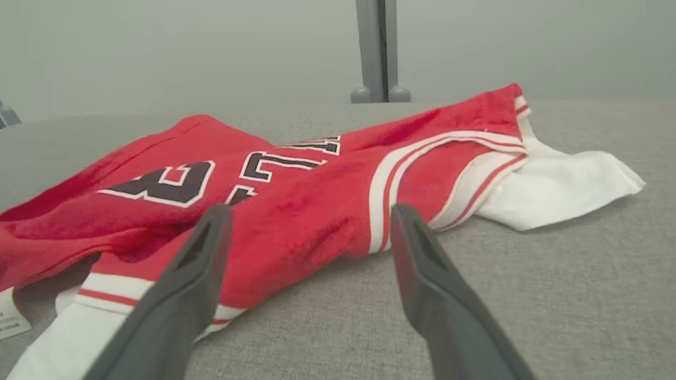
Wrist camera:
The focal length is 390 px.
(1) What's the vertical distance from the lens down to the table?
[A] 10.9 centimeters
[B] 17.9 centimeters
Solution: [B] 17.9 centimeters
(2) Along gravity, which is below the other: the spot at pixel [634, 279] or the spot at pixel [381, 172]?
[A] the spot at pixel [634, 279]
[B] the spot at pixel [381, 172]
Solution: [A] the spot at pixel [634, 279]
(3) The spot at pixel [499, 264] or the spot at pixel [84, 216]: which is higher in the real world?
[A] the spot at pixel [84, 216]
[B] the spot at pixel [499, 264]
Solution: [A] the spot at pixel [84, 216]
